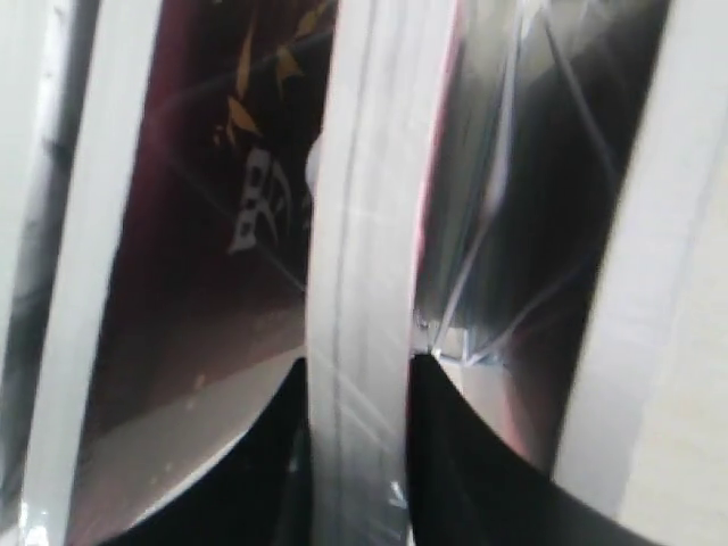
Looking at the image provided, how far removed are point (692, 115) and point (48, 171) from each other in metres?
0.099

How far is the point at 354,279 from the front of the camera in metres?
0.083

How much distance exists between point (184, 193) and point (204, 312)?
3.2cm

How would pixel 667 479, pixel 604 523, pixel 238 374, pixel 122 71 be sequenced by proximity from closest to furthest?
1. pixel 604 523
2. pixel 122 71
3. pixel 238 374
4. pixel 667 479

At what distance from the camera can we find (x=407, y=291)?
0.082 metres

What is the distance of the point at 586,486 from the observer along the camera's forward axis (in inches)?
3.30

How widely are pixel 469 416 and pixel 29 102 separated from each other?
88 millimetres

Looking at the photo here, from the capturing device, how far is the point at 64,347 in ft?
0.322

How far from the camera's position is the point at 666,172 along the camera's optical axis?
0.077 metres

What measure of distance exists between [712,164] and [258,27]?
0.287ft

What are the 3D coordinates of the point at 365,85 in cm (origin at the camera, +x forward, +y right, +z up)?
(7.9, 0.0, 2.3)

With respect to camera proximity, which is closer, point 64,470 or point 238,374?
point 64,470

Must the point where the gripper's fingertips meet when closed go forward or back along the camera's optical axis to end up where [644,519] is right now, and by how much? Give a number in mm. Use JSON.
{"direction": "forward", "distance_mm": 168}

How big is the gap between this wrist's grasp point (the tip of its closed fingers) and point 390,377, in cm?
3.8

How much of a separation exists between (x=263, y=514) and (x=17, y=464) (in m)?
0.065

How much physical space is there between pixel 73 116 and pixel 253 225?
1.99 inches

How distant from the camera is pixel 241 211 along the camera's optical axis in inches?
5.17

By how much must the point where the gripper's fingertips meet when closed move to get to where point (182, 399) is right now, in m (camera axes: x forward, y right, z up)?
(0.009, -0.041, -0.003)

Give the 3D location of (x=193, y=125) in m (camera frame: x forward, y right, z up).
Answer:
(0.106, -0.032, 0.023)

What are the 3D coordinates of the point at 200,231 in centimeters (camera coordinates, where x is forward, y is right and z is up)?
(11.8, -3.4, 0.4)

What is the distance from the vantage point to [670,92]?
0.075 meters

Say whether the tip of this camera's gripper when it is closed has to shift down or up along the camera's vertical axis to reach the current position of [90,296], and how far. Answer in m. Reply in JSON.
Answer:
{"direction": "up", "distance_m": 0.024}

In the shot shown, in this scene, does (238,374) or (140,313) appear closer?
(140,313)

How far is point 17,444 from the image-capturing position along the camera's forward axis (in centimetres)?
10.5

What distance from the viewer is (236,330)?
14.6cm

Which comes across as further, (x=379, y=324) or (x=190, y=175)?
(x=190, y=175)

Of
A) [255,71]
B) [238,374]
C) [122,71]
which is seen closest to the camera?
[122,71]
